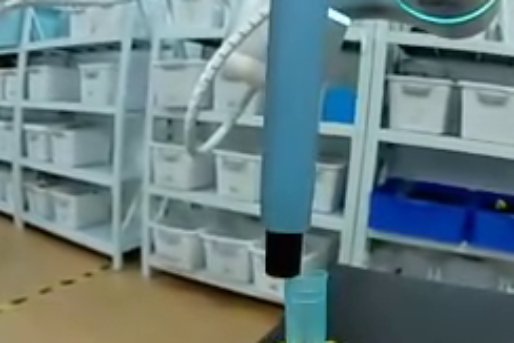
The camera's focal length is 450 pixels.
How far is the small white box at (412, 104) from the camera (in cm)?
191.8
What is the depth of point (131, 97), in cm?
241.5
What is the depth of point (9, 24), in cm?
282.0
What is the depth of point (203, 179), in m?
2.30
